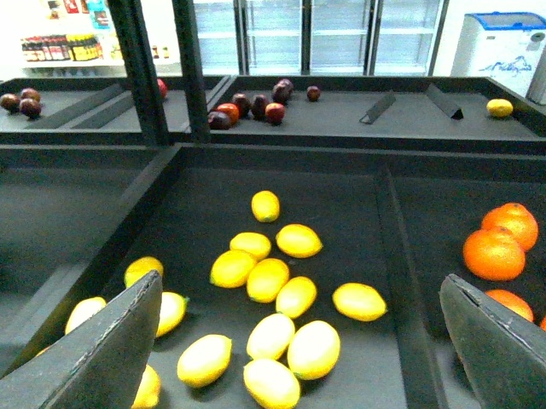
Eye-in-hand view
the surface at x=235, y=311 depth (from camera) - 58.2 cm
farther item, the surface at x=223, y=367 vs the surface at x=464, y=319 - the surface at x=223, y=367
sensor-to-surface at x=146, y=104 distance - 93.5 cm
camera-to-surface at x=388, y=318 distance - 56.1 cm
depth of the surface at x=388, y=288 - 61.5 cm
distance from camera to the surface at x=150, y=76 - 91.2 cm
